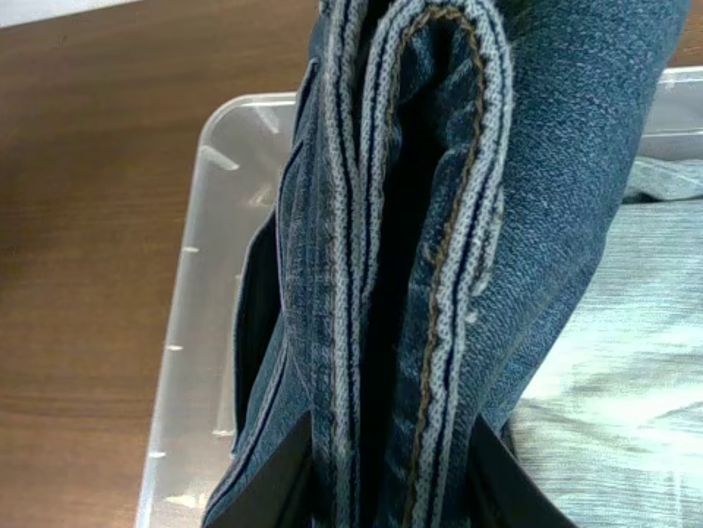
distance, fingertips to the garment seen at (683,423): 0.220 m
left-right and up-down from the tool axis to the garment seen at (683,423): 0.151 m right; 0.111 m down
